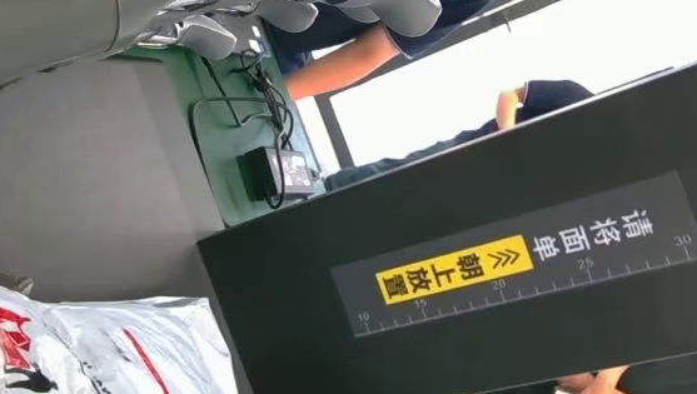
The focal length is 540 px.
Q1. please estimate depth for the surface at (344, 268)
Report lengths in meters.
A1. about 0.368 meters

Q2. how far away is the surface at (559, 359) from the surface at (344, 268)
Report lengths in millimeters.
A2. about 140 millimeters

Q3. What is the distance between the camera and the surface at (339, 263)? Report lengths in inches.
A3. about 14.5 inches

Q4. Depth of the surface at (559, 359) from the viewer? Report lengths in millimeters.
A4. about 342 millimeters

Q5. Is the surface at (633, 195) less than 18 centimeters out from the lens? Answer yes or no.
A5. no

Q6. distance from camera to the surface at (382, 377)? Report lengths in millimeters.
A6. about 374 millimeters

